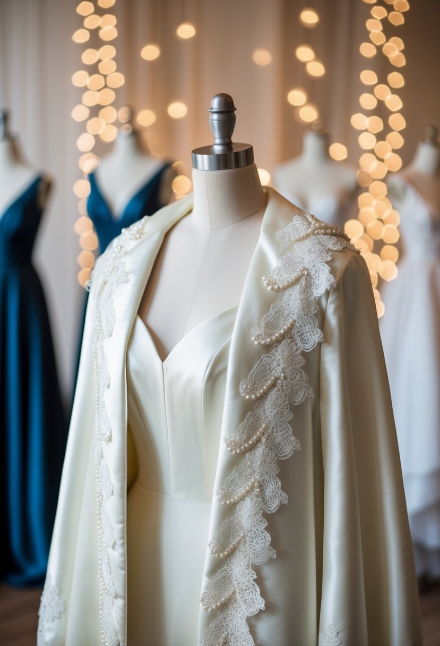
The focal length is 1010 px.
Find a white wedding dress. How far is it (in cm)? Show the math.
Pixel: (416, 370)
Edges: (403, 179), (422, 574)
Span in the image = √((422 − 403)² + (574 − 179)²) = 395 px
Physical span ≈ 125.0 cm
Depth = focal length × physical span / span in the image = 1010 × 125.0 / 395 = 319.6 cm
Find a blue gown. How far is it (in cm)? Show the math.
Pixel: (116, 224)
Edges: (74, 391), (166, 162)
Span in the image = √((166 − 74)² + (391 − 162)²) = 247 px
Physical span ≈ 79.6 cm
Depth = focal length × physical span / span in the image = 1010 × 79.6 / 247 = 325.5 cm
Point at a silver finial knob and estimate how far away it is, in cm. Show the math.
Pixel: (222, 140)
Edges: (221, 170), (224, 93)
Span in the image = √((224 − 221)² + (170 − 93)²) = 77 px
Physical span ≈ 13.3 cm
Depth = focal length × physical span / span in the image = 1010 × 13.3 / 77 = 174.5 cm
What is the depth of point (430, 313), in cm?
318.1
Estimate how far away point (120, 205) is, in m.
3.282
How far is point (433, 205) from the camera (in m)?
3.220
